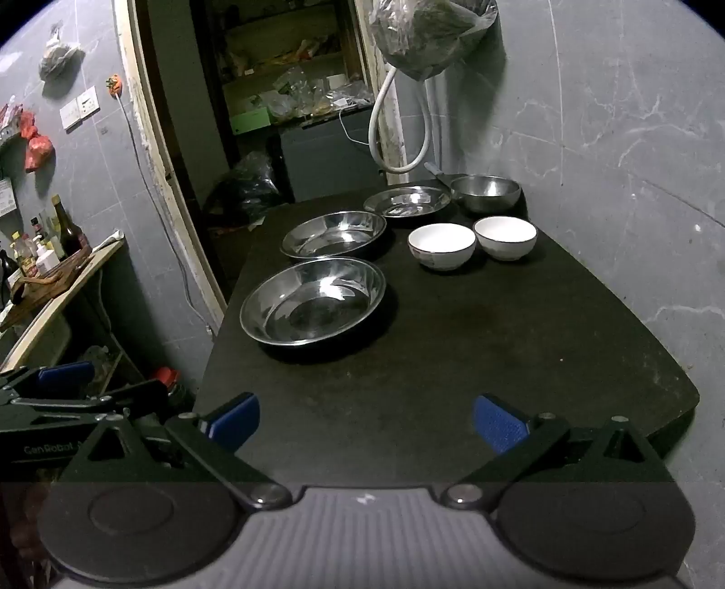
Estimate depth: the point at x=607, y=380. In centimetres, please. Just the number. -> 24.3
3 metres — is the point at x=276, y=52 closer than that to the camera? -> Yes
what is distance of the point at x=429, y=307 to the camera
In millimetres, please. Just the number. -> 369
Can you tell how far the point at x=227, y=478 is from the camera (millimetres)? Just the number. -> 58
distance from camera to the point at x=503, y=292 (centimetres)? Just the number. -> 36.9
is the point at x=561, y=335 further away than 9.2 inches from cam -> Yes
